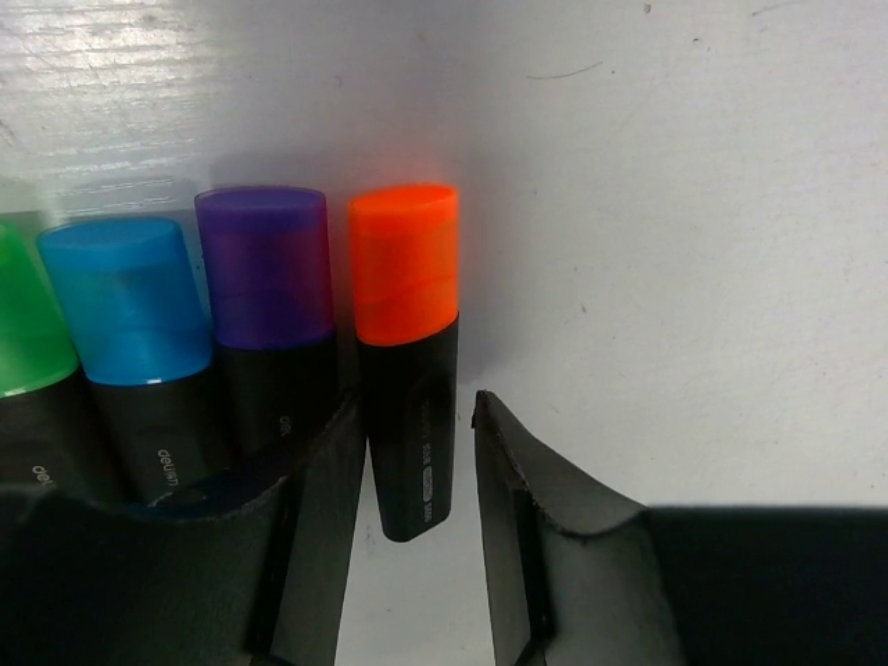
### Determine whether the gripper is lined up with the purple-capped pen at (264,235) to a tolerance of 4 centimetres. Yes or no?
no

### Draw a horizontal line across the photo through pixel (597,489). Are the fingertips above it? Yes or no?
yes

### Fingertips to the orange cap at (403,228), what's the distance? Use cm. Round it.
5 centimetres

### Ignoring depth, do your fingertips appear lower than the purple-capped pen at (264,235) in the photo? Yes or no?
yes

